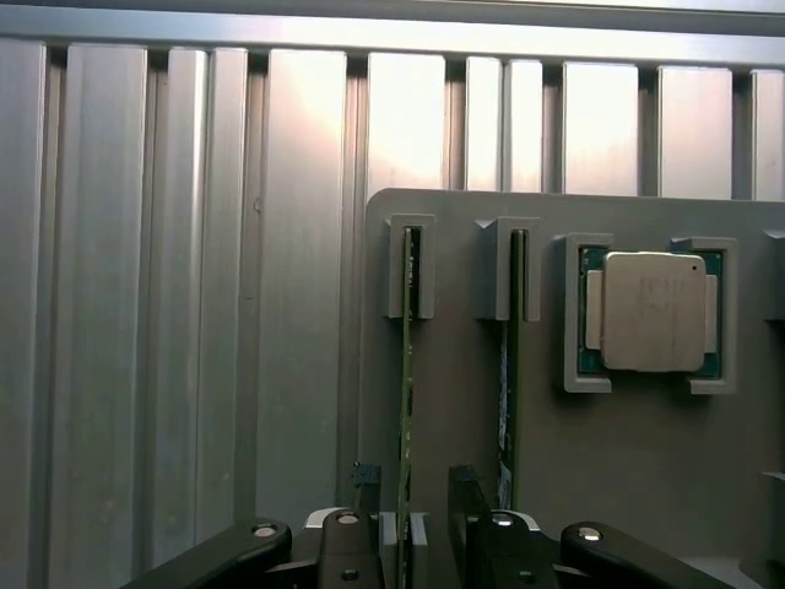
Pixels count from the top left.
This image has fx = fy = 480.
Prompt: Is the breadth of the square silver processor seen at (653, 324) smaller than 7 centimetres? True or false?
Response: true

